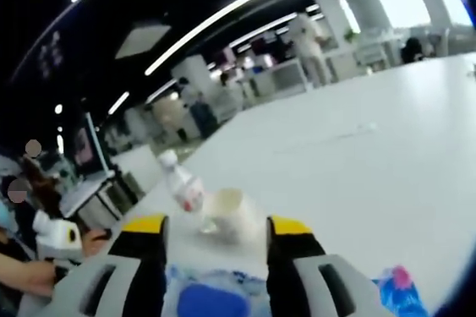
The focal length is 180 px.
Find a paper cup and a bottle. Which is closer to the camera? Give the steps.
Paper cup: pixel (231, 210), depth ~ 24.1 cm
Bottle: pixel (185, 187), depth ~ 29.1 cm
Comparison: 24.1 < 29.1
Closer: paper cup
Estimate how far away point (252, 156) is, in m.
0.546
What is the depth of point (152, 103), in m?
5.070
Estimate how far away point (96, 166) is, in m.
0.586
